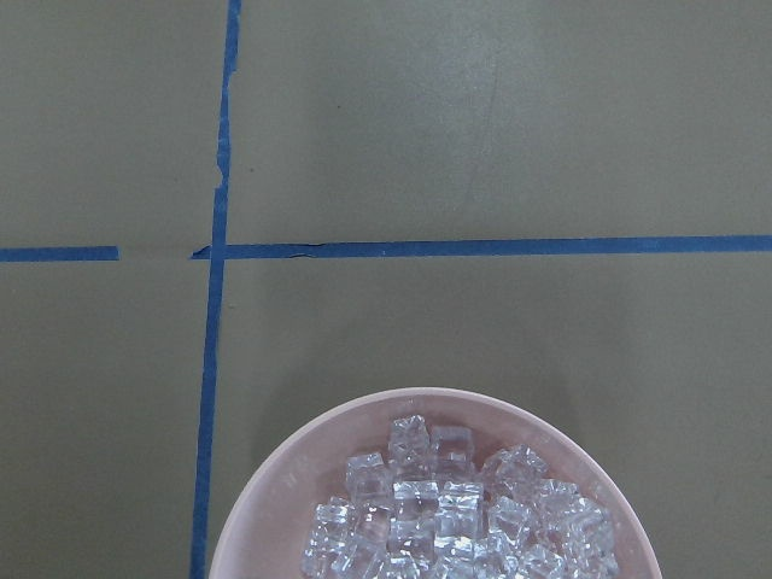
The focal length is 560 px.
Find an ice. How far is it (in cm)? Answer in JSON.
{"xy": [368, 477], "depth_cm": 31.6}
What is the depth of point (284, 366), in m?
0.367
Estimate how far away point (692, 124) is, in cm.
36.3
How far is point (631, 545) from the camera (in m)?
0.246
